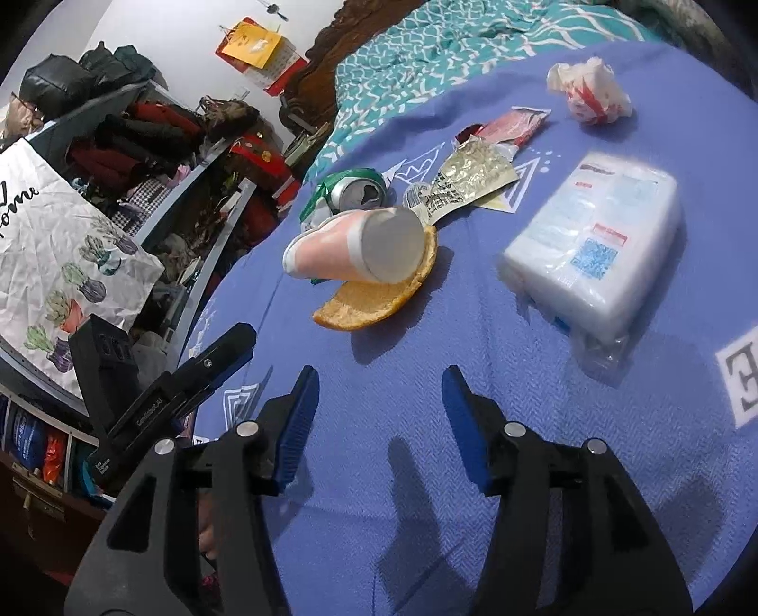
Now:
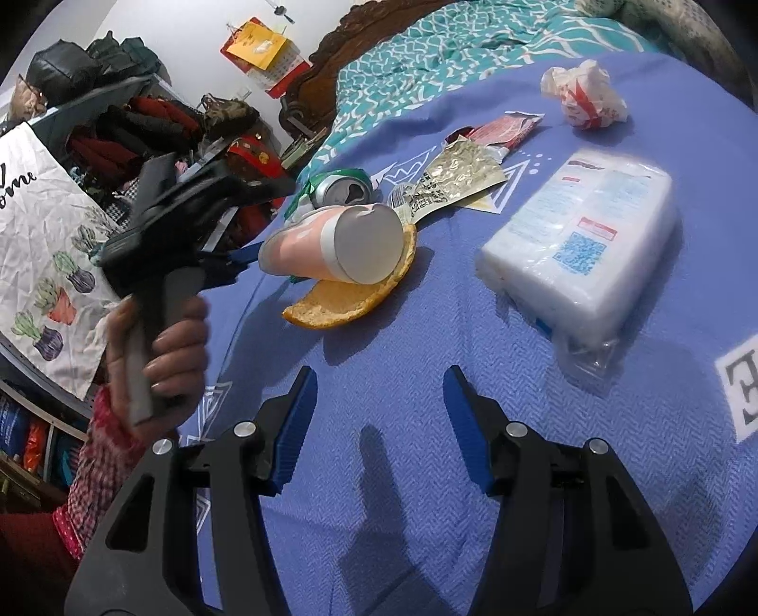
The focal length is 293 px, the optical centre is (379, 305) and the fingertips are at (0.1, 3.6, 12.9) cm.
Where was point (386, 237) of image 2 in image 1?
[409, 239]
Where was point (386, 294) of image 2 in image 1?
[411, 294]
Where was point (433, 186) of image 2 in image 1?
[448, 186]
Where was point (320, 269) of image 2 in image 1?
[347, 271]
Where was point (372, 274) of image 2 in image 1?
[397, 275]
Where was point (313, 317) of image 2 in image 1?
[342, 319]
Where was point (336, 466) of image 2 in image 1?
[371, 460]
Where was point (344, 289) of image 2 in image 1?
[370, 290]
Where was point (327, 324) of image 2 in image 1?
[356, 326]
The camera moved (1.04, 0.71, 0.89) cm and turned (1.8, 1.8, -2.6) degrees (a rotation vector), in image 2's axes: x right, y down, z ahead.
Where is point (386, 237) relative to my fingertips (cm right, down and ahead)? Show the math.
Match in image 1: (409, 239)
Lens distortion: small
Corrected for the turn = (409, 239) rotated by (-1.8, -1.8, 2.6) degrees = (402, 250)
Disparity in x = 402 - 386 = 16 px
Pixels from centre = 402 - 379 = 23 px
Depth = (focal length * move right - pixels from centre * move ahead) / disparity = (293 * 1.04 - 23 * 0.89) / 16 = (304.72 - 20.47) / 16 = 284.25 / 16 = 17.8 cm
Right of the camera = (x - centre x) * depth / focal length = (386 - 379) * 17.8 / 293 = 0.4 cm
Down from the camera = (y - centre y) * depth / focal length = (237 - 305) * 17.8 / 293 = -4.1 cm
From the fingertips = (right, down, depth) - fingertips = (0.4, -4.1, 17.8) - (0.1, 3.6, 12.9) = (0.3, -7.7, 4.9) cm
Between the fingers? no
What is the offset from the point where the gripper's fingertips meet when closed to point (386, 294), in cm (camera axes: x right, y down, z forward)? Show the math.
Match in image 1: (411, 294)
Lens distortion: small
Corrected for the turn = (411, 294) rotated by (-1.8, -1.8, 2.6) degrees = (402, 304)
Disparity in x = 402 - 386 = 16 px
Pixels from centre = 402 - 379 = 23 px
Depth = (focal length * move right - pixels from centre * move ahead) / disparity = (293 * 1.04 - 23 * 0.89) / 16 = (304.72 - 20.47) / 16 = 284.25 / 16 = 17.8 cm
Right of the camera = (x - centre x) * depth / focal length = (386 - 379) * 17.8 / 293 = 0.4 cm
Down from the camera = (y - centre y) * depth / focal length = (294 - 305) * 17.8 / 293 = -0.7 cm
From the fingertips = (right, down, depth) - fingertips = (0.4, -0.7, 17.8) - (0.1, 3.6, 12.9) = (0.3, -4.3, 4.9) cm
Between the fingers? no
